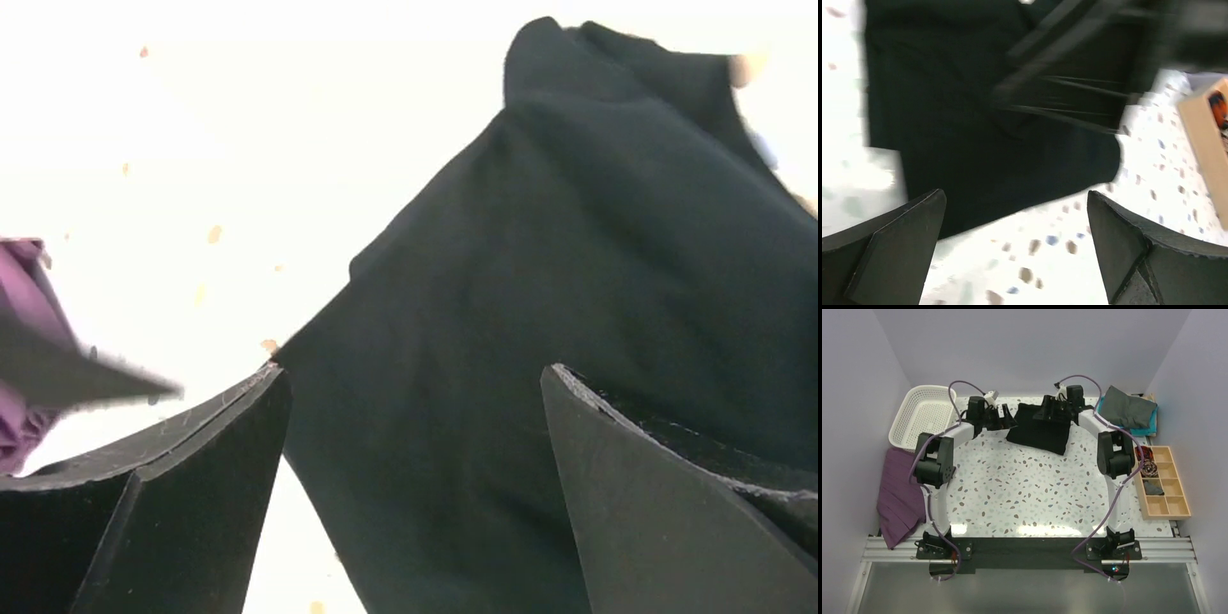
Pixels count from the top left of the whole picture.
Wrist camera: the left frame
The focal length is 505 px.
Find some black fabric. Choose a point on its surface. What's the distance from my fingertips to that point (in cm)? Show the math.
Where the fingertips would meet: pixel (414, 375), depth ≈ 14.9 cm
Black fabric: pixel (549, 280), depth ≈ 18.8 cm
Forward = object depth - fingertip depth = 18.8 - 14.9 = 3.9 cm
Right of the fingertips ≈ 5.0 cm
Down from the fingertips ≈ -3.1 cm
Total distance = sqrt(forward^2 + right^2 + down^2) = sqrt(3.9^2 + 5.0^2 + (-3.1)^2) = 7.1 cm
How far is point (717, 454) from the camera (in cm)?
8.3
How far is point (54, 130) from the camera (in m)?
0.45
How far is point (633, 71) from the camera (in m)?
0.19
